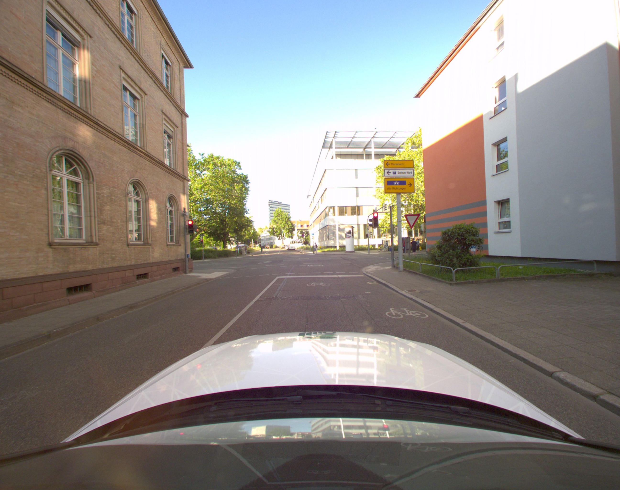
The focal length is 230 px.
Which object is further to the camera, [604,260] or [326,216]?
[326,216]

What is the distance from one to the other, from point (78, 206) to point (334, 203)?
1647 inches

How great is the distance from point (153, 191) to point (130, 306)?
699 cm

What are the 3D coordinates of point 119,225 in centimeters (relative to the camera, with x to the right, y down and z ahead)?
(-752, -67, 893)

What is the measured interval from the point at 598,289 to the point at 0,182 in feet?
47.3

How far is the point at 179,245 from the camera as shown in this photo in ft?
44.9

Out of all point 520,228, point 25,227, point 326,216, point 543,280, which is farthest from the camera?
point 326,216

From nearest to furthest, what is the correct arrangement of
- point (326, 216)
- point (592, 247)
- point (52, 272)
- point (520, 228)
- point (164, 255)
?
point (52, 272)
point (592, 247)
point (520, 228)
point (164, 255)
point (326, 216)

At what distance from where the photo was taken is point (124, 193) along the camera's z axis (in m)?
9.29

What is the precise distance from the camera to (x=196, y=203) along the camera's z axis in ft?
109

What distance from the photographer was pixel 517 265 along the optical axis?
874cm

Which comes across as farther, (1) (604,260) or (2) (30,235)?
(1) (604,260)

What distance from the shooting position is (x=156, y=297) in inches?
303

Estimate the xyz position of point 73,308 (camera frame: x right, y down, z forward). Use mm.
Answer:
(-6669, 1753, 6411)

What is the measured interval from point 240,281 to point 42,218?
6.38 m

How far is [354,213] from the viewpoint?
5219 centimetres

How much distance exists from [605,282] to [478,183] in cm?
723

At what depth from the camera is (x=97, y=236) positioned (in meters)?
7.93

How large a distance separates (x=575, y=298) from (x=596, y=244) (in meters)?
4.41

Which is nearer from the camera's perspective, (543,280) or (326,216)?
(543,280)

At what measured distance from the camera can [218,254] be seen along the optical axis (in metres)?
35.2

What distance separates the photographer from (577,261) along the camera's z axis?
27.2 ft

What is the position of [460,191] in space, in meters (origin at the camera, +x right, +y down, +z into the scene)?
(8.57, -3.00, 13.64)
